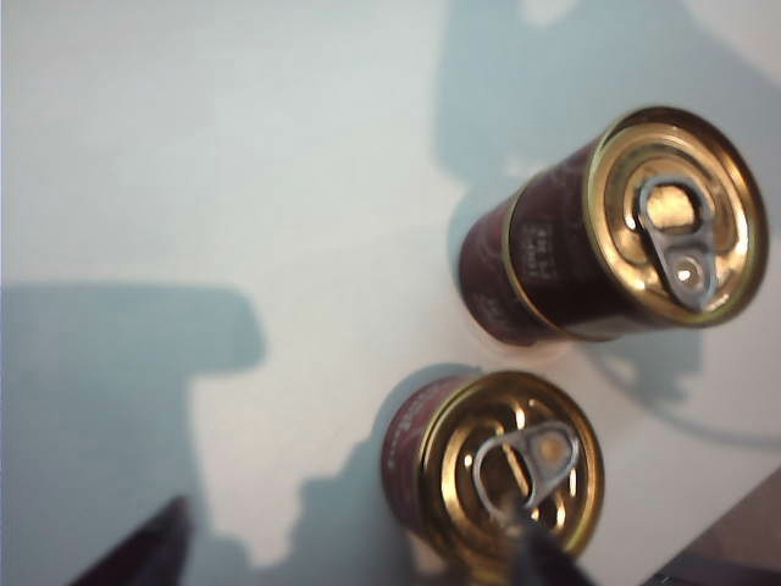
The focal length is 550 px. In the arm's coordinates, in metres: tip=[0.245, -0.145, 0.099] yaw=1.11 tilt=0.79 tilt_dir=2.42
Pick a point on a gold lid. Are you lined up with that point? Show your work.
Gold lid: at (676, 222)
Going straight down, the gripper lands at: (304, 482)
Gap right in the picture ≈ 0.077 m
Gap up in the picture ≈ 0.065 m
Picture right, in the arm's axes = (cos(yaw), sin(yaw)) = (cos(1.11), sin(1.11)) = (0.445, 0.896)
Picture up, in the arm's axes = (-sin(yaw), cos(yaw)) = (-0.896, 0.445)
Move = gap right × picture right + gap up × picture up = 0.077 × (0.445, 0.896) + 0.065 × (-0.896, 0.445) = (-0.024, 0.098) m
Target = tip + move = (0.245, -0.145) + (-0.024, 0.098) = (0.221, -0.047) m
Distance to move = √((-0.024)² + 0.098²) = 0.101 m
Lined up (within 0.02 m)? 0.101 ≥ 0.02, so no
